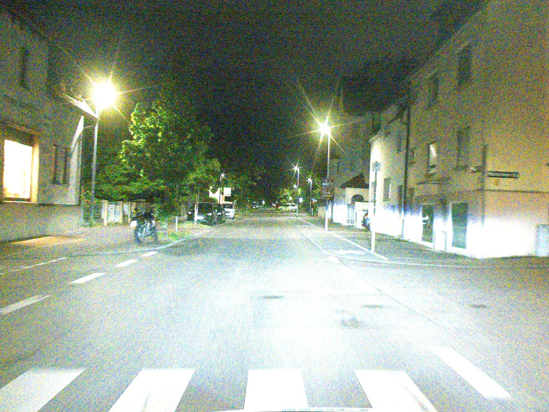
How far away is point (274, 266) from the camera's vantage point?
14.1 metres

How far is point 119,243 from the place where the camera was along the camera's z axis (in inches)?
779

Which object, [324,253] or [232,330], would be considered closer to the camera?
[232,330]

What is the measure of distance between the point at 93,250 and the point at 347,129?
33.0 metres

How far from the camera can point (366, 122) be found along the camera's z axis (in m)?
45.1

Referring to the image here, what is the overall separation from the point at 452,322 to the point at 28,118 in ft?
56.4

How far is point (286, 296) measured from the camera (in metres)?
9.38

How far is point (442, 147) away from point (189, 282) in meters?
12.9

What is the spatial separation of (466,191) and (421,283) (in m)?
7.69

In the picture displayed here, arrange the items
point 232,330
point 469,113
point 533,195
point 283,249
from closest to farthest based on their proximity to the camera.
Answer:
point 232,330, point 533,195, point 469,113, point 283,249

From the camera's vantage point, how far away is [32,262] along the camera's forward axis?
46.5 feet

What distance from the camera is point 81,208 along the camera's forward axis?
25.3 meters

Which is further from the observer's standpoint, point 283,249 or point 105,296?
point 283,249

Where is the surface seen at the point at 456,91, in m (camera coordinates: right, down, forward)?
(6.38, -3.81, 19.11)

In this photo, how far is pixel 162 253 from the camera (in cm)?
1736

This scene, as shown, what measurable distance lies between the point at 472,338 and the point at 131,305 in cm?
492

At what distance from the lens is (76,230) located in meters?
24.4

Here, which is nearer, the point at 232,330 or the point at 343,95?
the point at 232,330

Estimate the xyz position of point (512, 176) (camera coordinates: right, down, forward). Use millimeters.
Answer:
(7172, -834, 16400)

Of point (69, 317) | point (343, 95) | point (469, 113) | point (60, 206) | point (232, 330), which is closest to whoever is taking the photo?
point (232, 330)

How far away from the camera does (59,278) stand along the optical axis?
446 inches

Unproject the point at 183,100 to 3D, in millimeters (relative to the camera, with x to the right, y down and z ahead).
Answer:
(-3919, -4358, 24057)

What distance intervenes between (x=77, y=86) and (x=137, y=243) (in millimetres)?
8325
